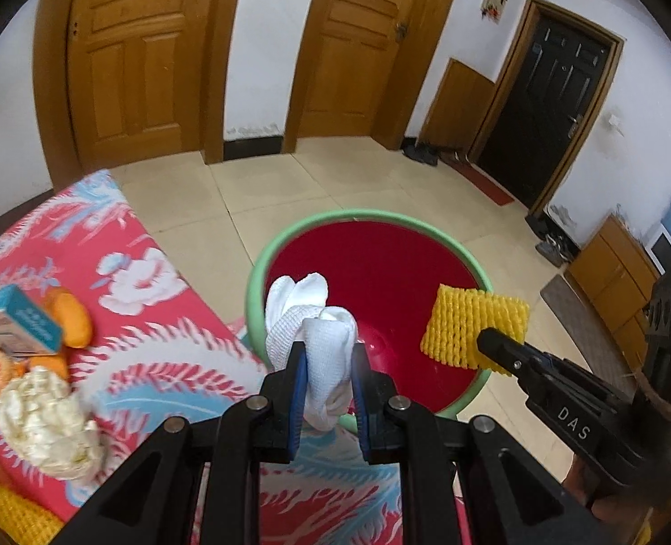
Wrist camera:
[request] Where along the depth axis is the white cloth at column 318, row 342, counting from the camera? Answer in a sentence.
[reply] The camera is 11.4 cm from the white cloth at column 318, row 342.
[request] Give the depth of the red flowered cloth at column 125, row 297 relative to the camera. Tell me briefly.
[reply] About 15.6 cm from the camera.
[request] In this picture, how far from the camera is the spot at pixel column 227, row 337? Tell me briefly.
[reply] Around 15.8 cm.
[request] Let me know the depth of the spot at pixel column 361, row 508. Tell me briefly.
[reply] Somewhere near 10.6 cm.
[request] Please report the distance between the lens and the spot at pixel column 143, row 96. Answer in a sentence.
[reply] The depth is 96.1 cm.
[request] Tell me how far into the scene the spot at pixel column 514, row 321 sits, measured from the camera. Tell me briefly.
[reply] Maybe 15.4 cm.
